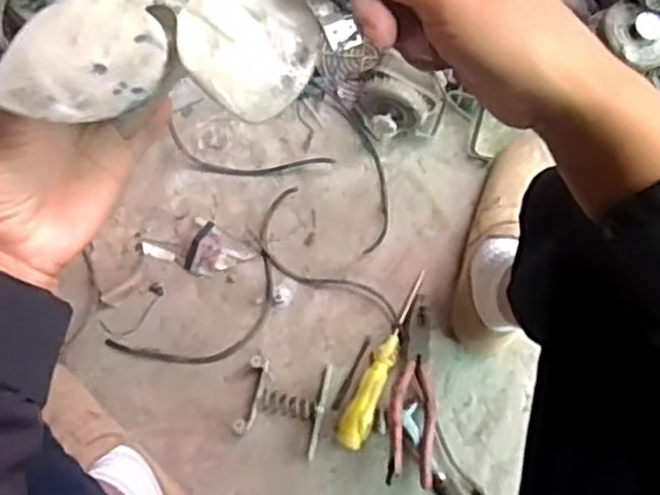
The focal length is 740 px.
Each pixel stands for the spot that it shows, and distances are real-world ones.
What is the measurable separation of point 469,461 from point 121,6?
2.198ft

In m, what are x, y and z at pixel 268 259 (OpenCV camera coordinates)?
(-0.071, 0.011, 0.852)

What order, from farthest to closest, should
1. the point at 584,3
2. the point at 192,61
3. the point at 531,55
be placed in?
1. the point at 584,3
2. the point at 192,61
3. the point at 531,55

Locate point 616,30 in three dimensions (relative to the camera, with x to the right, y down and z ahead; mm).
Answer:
(298, -227, 763)

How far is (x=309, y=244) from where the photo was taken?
2.820 feet

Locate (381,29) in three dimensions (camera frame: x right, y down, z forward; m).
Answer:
(0.022, -0.094, 0.309)

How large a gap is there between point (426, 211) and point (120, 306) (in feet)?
1.174

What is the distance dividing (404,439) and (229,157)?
1.194 feet

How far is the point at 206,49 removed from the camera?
33.0cm

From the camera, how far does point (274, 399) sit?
821 millimetres

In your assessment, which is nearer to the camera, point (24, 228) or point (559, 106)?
point (559, 106)

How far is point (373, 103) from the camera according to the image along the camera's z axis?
821mm

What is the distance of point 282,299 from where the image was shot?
84.8 centimetres

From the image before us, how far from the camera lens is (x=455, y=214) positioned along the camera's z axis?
35.15 inches

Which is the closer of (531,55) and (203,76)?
(531,55)

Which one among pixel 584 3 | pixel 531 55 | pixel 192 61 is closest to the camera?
pixel 531 55

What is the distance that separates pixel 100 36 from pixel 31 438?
18.3 centimetres

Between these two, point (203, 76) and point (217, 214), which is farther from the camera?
point (217, 214)

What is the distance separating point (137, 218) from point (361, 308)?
27.2 centimetres

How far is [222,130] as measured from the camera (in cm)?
85.6

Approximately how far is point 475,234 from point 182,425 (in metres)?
0.378

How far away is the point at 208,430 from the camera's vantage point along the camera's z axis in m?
0.828

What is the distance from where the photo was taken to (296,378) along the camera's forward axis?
835 mm
